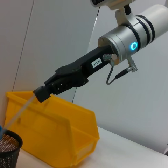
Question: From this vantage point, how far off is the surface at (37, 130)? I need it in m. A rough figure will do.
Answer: 0.48 metres

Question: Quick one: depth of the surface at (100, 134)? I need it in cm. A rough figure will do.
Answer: 77 centimetres

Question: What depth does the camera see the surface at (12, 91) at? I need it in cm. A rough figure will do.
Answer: 53 centimetres

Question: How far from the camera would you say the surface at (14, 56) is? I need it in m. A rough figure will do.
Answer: 0.50 metres

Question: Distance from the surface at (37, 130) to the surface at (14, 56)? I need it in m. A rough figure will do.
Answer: 0.18 metres

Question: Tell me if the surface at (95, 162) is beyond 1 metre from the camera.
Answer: No

